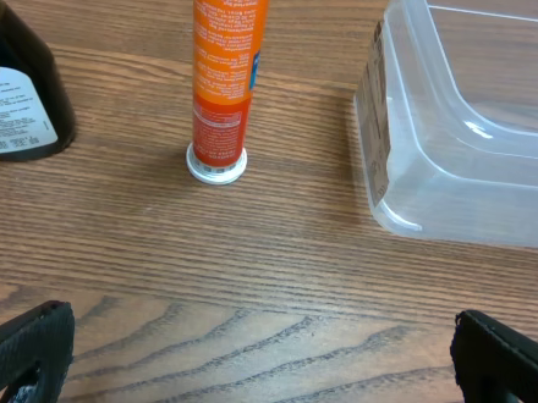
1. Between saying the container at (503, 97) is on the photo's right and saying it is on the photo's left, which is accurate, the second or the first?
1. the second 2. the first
2.
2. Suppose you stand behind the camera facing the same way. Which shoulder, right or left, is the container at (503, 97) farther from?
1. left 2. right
1.
